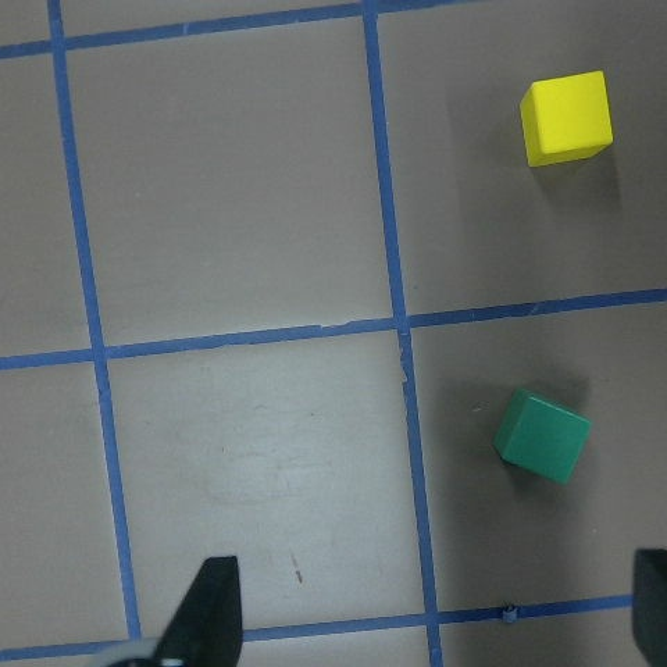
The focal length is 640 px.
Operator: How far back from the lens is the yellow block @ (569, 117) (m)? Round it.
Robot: 0.44m
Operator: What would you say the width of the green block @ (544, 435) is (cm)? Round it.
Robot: 6cm
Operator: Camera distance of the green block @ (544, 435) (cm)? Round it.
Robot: 46cm
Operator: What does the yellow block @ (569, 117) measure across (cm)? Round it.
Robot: 6cm
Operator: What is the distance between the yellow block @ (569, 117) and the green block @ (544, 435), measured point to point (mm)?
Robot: 223mm
